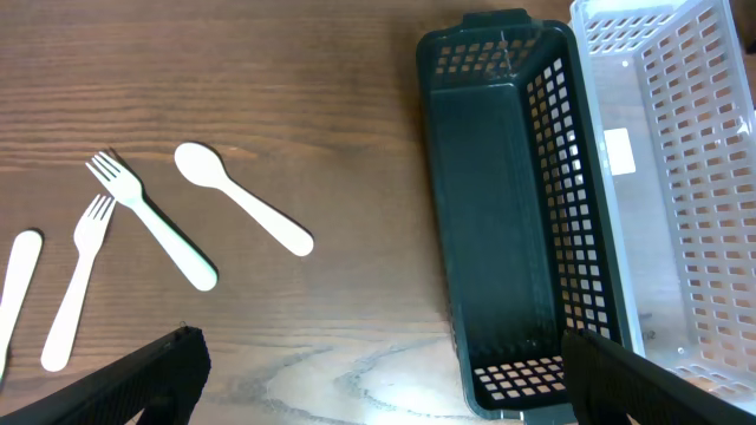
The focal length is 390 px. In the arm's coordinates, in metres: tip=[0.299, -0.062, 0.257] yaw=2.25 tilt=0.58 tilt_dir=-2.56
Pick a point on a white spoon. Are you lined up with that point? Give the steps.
White spoon: at (275, 224)
Spot straight below the gripper: (361, 282)
Offset right in the picture ≈ -0.081 m
Offset up in the picture ≈ 0.053 m
Picture right, in the arm's axes = (cos(yaw), sin(yaw)) = (cos(2.25), sin(2.25)) = (-0.628, 0.778)
Picture up, in the arm's axes = (-sin(yaw), cos(yaw)) = (-0.778, -0.628)
Move = offset right · picture right + offset up · picture up = -0.081 · (-0.628, 0.778) + 0.053 · (-0.778, -0.628) = (0.010, -0.096) m
Target = tip + move = (0.299, -0.062) + (0.010, -0.096) = (0.309, -0.158) m
Distance to move = √(0.010² + (-0.096)²) = 0.097 m
Lined up (within 0.02 m)? 0.097 ≥ 0.02, so no
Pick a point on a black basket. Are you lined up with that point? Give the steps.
Black basket: at (508, 213)
Spot straight below the gripper: (361, 282)
Offset right in the picture ≈ 0.140 m
Offset up in the picture ≈ 0.067 m
Picture right, in the arm's axes = (cos(yaw), sin(yaw)) = (cos(2.25), sin(2.25)) = (-0.628, 0.778)
Picture up, in the arm's axes = (-sin(yaw), cos(yaw)) = (-0.778, -0.628)
Move = offset right · picture right + offset up · picture up = 0.140 · (-0.628, 0.778) + 0.067 · (-0.778, -0.628) = (-0.140, 0.067) m
Target = tip + move = (0.299, -0.062) + (-0.140, 0.067) = (0.159, 0.005) m
Distance to move = √((-0.140)² + 0.067²) = 0.155 m
Lined up (within 0.02 m)? 0.155 ≥ 0.02, so no
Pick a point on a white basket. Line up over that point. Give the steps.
White basket: at (673, 154)
Spot straight below the gripper: (361, 282)
Offset right in the picture ≈ 0.296 m
Offset up in the picture ≈ 0.123 m
Picture right, in the arm's axes = (cos(yaw), sin(yaw)) = (cos(2.25), sin(2.25)) = (-0.628, 0.778)
Picture up, in the arm's axes = (-sin(yaw), cos(yaw)) = (-0.778, -0.628)
Move = offset right · picture right + offset up · picture up = 0.296 · (-0.628, 0.778) + 0.123 · (-0.778, -0.628) = (-0.282, 0.153) m
Target = tip + move = (0.299, -0.062) + (-0.282, 0.153) = (0.017, 0.091) m
Distance to move = √((-0.282)² + 0.153²) = 0.321 m
Lined up before moving (within 0.02 m)? 0.321 ≥ 0.02, so no
